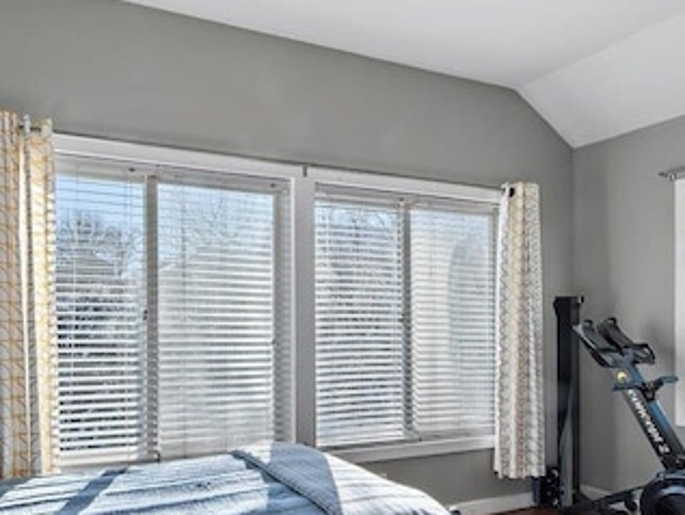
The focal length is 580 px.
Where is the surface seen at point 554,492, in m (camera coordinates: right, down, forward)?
(1.36, 1.60, 4.27)

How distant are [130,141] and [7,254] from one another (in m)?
0.86

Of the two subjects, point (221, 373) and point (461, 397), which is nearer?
point (221, 373)

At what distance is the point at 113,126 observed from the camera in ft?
8.98

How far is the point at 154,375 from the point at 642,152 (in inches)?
136

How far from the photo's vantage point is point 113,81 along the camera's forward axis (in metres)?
2.76

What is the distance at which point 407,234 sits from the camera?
387cm

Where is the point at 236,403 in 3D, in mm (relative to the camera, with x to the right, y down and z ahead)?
(-595, 797, 3058)

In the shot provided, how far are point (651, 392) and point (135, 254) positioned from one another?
10.0 feet

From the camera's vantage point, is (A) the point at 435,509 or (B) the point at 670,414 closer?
(A) the point at 435,509

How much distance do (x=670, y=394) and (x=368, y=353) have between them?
1898 millimetres

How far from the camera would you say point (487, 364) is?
4158mm

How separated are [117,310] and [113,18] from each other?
1489mm

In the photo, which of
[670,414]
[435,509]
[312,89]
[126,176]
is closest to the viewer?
[435,509]

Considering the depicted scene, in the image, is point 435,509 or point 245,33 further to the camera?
point 245,33

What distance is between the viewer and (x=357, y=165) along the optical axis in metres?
3.61

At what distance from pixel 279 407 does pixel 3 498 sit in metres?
1.64

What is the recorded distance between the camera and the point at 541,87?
4.33 metres

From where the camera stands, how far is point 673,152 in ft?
13.7

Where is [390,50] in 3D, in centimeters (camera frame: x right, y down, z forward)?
(23, -123, 365)

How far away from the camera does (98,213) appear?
2710 millimetres

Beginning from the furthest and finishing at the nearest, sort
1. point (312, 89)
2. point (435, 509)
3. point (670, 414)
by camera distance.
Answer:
point (670, 414) > point (312, 89) > point (435, 509)

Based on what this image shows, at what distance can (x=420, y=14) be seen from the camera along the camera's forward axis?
129 inches
